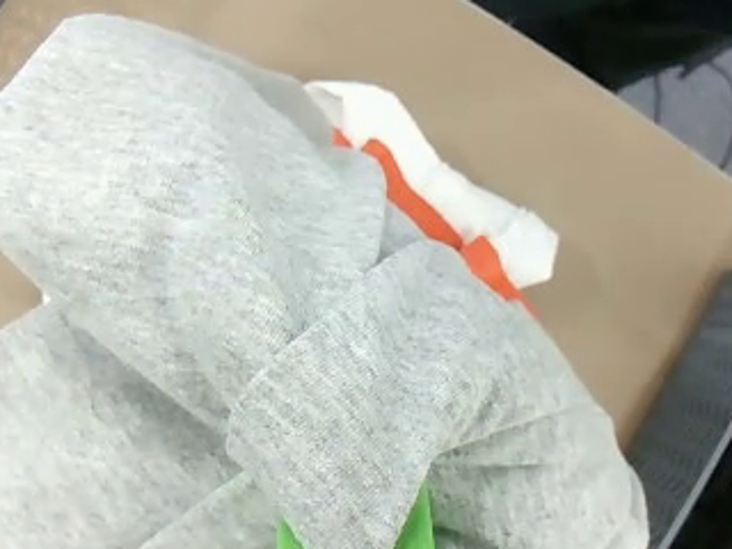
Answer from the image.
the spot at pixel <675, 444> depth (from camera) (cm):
50.6
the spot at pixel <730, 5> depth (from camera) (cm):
58.4
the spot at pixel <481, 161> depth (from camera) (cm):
56.2
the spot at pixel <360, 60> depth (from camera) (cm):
55.4
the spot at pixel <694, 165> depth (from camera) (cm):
57.5
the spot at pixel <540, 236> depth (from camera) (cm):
51.6
